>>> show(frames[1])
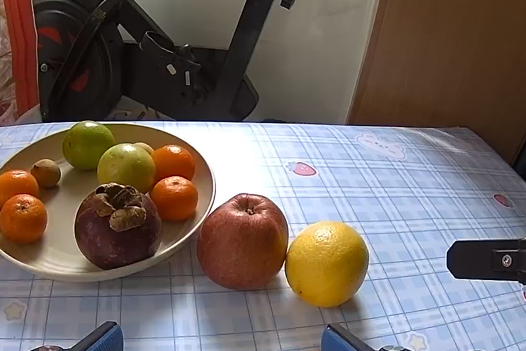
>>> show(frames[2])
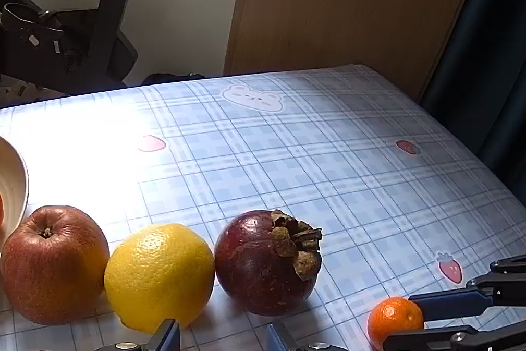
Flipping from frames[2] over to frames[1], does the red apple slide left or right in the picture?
right
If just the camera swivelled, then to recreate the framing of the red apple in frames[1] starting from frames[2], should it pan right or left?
left
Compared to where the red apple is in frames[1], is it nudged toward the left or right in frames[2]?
left
